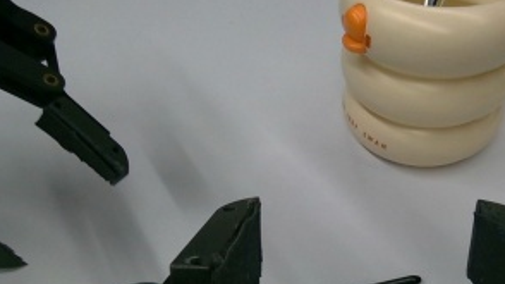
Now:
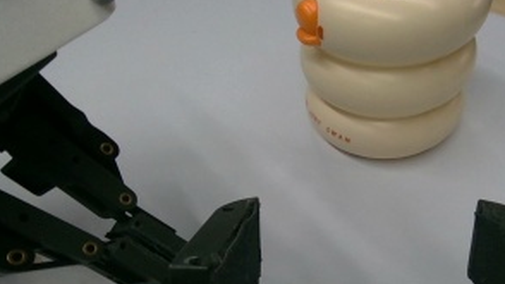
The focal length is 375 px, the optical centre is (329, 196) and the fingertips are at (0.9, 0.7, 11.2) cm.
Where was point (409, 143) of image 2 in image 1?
[445, 153]
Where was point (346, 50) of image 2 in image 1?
[390, 59]
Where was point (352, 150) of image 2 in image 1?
[388, 156]
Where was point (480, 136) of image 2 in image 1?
out of view
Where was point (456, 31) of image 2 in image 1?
[502, 47]
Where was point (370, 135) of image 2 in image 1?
[406, 142]
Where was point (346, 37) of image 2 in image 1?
[391, 46]
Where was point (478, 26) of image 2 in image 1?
out of view
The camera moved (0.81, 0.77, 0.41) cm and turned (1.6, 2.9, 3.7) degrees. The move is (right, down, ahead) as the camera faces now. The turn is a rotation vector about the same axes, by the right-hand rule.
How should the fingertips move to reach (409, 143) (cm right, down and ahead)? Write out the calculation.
In image 1: (445, 153)
Lens distortion: small
Without the rotation = (445, 153) rotated by (-1.6, -2.9, -3.7) degrees = (422, 157)
Parallax in y = 157 - 143 = 14 px
Pixels from centre = 157 - 196 = -39 px
Depth = (focal length * move down - pixels from centre * move ahead) / parallax = (375 * 0.77 - (-39) * 0.41) / 14 = (288.75 - (-15.99)) / 14 = 304.74 / 14 = 21.8 cm
Right of the camera = (x - centre x) * depth / focal length = (409 - 329) * 21.8 / 375 = 4.7 cm
Down from the camera = (y - centre y) * depth / focal length = (143 - 196) * 21.8 / 375 = -3.1 cm
Offset = (right, down, depth) - fingertips = (4.7, -3.1, 21.8) - (0.9, 0.7, 11.2) = (3.8, -3.8, 10.6) cm
Would the fingertips close on that exact spot? no
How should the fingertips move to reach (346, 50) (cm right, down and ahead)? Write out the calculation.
In image 1: (390, 59)
Lens distortion: small
Without the rotation = (390, 59) rotated by (-1.6, -2.9, -3.7) degrees = (362, 69)
Parallax in y = 69 - 50 = 19 px
Pixels from centre = 69 - 196 = -127 px
Depth = (focal length * move down - pixels from centre * move ahead) / parallax = (375 * 0.77 - (-127) * 0.41) / 19 = (288.75 - (-52.07)) / 19 = 340.82 / 19 = 17.9 cm
Right of the camera = (x - centre x) * depth / focal length = (346 - 329) * 17.9 / 375 = 0.8 cm
Down from the camera = (y - centre y) * depth / focal length = (50 - 196) * 17.9 / 375 = -7.0 cm
Offset = (right, down, depth) - fingertips = (0.8, -7.0, 17.9) - (0.9, 0.7, 11.2) = (-0.1, -7.7, 6.7) cm
Would the fingertips close on that exact spot? no
